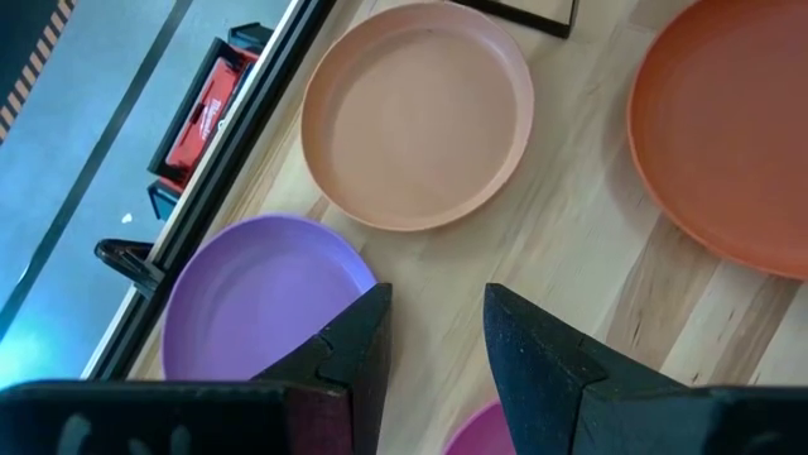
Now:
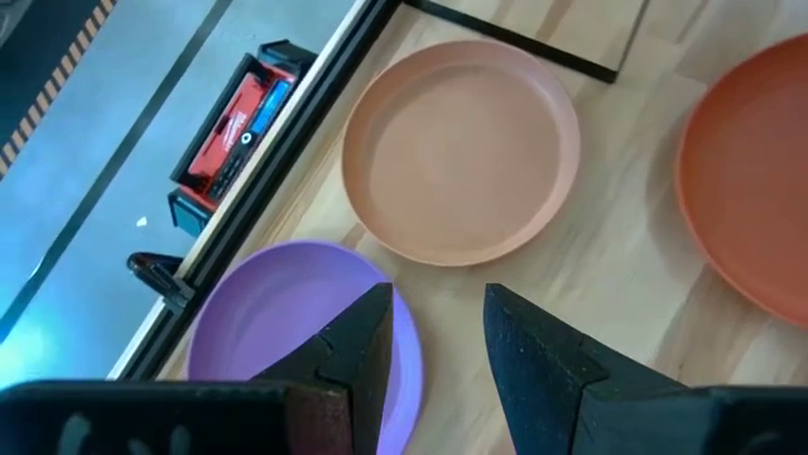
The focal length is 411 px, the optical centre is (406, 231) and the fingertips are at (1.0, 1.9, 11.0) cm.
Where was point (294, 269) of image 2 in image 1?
[262, 245]
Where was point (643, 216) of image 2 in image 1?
[600, 175]
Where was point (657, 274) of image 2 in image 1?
[614, 228]
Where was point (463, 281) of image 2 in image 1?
[428, 244]
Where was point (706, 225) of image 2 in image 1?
[659, 176]
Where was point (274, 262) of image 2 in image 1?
[242, 238]
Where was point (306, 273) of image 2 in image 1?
[274, 248]
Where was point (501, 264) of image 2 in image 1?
[463, 225]
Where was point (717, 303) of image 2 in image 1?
[673, 251]
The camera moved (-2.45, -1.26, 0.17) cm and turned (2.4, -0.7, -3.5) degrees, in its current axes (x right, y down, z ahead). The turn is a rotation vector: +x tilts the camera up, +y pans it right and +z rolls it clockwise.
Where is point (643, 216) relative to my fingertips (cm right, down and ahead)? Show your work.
Match in image 1: (600, 175)
Lens distortion: small
Without the rotation = (600, 175) rotated by (-2.4, 0.7, 3.5) degrees = (608, 204)
Disparity in x = 608 − 643 = -35 px
Pixels from centre = 608 − 406 = 202 px
Depth = (focal length × move right − pixels from centre × move ahead) / disparity = (411 × (-2.45) − 202 × 0.17) / (-35) = (-1006.95 − 34.34) / (-35) = -1041.29 / (-35) = 29.8 cm
Right of the camera ≈ 17.4 cm
Down from the camera ≈ -1.0 cm
From the fingertips = (right, down, depth) − fingertips = (17.4, -1.0, 29.8) − (1.0, 1.9, 11.0) = (16.4, -2.9, 18.8) cm
Is that point where the fingertips would close? no
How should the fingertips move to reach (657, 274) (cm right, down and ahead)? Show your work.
Match in image 1: (614, 228)
Lens distortion: small
Without the rotation = (614, 228) rotated by (-2.4, 0.7, 3.5) degrees = (620, 258)
Disparity in x = 620 − 657 = -37 px
Pixels from centre = 620 − 406 = 214 px
Depth = (focal length × move right − pixels from centre × move ahead) / disparity = (411 × (-2.45) − 214 × 0.17) / (-37) = (-1006.95 − 36.38) / (-37) = -1043.33 / (-37) = 28.2 cm
Right of the camera ≈ 17.4 cm
Down from the camera ≈ 3.1 cm
From the fingertips = (right, down, depth) − fingertips = (17.4, 3.1, 28.2) − (1.0, 1.9, 11.0) = (16.4, 1.2, 17.2) cm
Is that point where the fingertips would close? no
